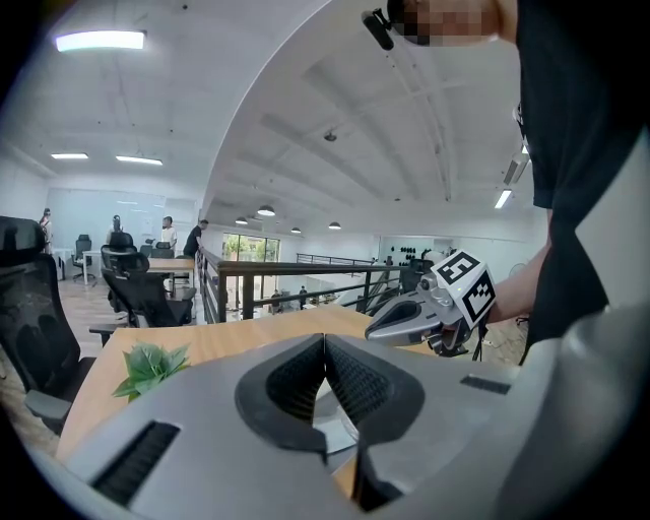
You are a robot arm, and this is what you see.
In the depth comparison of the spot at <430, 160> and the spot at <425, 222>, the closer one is the spot at <430, 160>.
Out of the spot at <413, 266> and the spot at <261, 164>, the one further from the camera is the spot at <261, 164>.
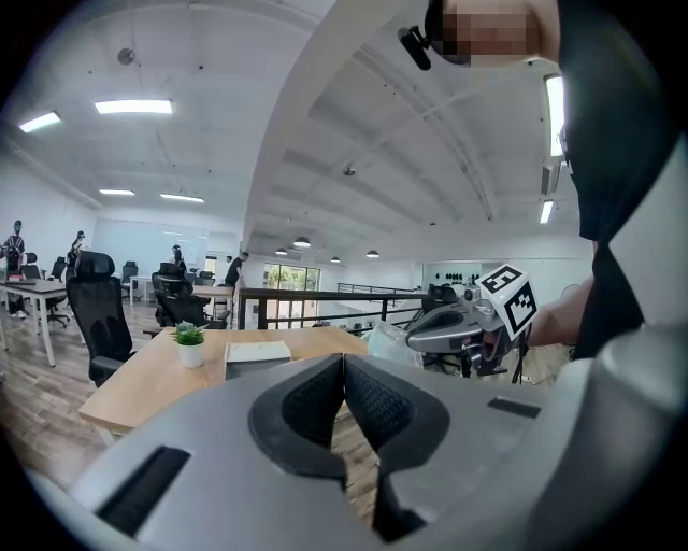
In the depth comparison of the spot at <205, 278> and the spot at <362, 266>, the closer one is the spot at <205, 278>.
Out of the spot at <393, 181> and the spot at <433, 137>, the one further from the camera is the spot at <393, 181>.
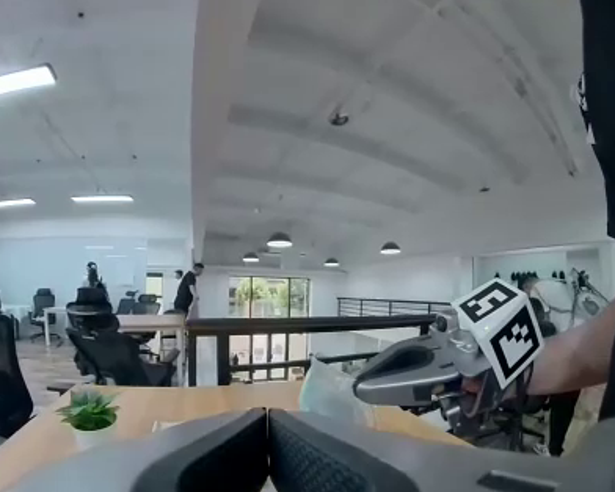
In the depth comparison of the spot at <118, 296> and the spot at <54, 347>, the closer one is the spot at <54, 347>.
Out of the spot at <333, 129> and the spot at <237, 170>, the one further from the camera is the spot at <237, 170>.
